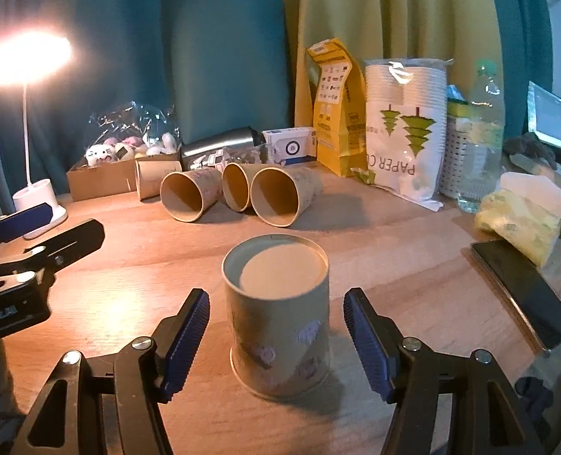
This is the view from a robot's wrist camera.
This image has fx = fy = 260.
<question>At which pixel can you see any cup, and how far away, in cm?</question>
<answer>(x=277, y=319), 10.1cm</answer>
